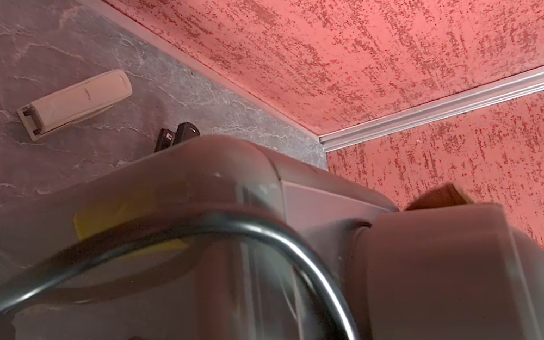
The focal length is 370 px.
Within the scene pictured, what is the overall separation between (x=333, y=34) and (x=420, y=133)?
427 millimetres

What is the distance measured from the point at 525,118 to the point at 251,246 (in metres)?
0.884

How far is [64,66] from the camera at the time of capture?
34.2 cm

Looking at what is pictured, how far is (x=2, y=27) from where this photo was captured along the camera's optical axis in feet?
0.962

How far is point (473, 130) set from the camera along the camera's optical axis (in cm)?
84.9

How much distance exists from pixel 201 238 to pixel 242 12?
45.4 cm

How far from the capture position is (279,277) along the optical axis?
87 mm

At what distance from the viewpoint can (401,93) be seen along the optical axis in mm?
799

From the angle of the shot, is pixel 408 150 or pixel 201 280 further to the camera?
pixel 408 150

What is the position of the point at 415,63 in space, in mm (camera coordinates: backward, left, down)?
(-683, -244, -175)

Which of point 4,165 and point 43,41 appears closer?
point 4,165

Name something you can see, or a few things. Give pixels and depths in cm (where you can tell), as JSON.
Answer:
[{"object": "beige stapler", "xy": [74, 105], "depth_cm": 30.2}, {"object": "black cord", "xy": [94, 255]}]

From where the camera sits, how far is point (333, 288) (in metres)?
0.093

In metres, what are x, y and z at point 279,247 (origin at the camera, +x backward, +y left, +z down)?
(-0.087, -0.001, 0.017)

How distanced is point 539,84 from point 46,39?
866mm

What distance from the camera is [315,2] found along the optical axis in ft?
1.605

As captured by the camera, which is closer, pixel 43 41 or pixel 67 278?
pixel 67 278

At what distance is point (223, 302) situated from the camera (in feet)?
0.257
